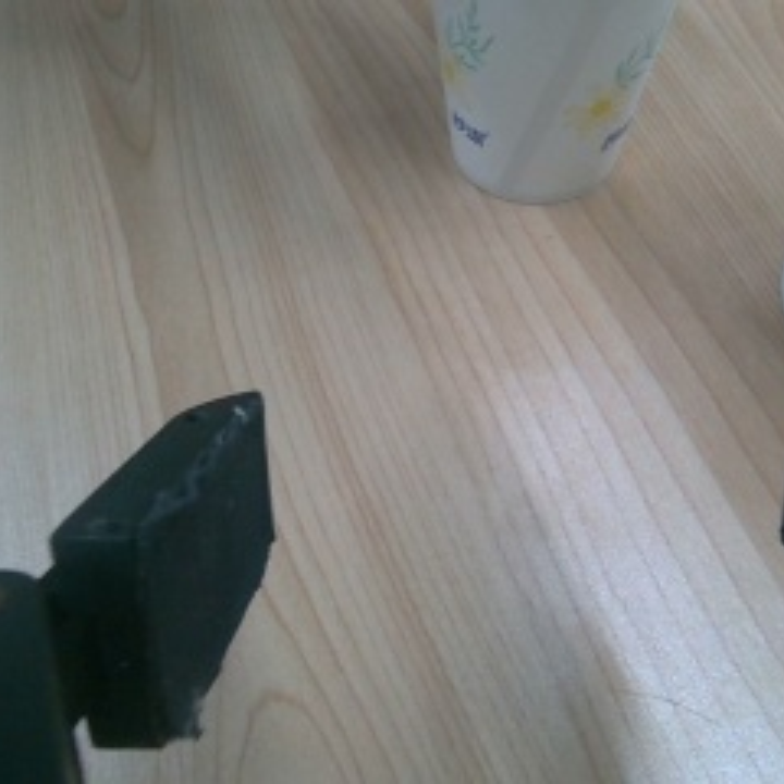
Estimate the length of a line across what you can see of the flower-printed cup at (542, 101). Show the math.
Real size ≈ 5.2 cm
Edges: (445, 101), (638, 101)
Size in the image = 638 - 445 = 193 px
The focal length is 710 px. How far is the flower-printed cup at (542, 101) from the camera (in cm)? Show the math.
Depth = focal length · real size / size in the image = 710 · 5.2 / 193 = 19.1 cm
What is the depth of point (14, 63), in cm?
25.1
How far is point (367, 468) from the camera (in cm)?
17.2
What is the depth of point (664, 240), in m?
0.208
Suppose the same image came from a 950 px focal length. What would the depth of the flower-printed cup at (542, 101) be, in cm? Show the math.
Depth = focal length · real size / size in the image = 950 · 5.2 / 193 = 25.6 cm
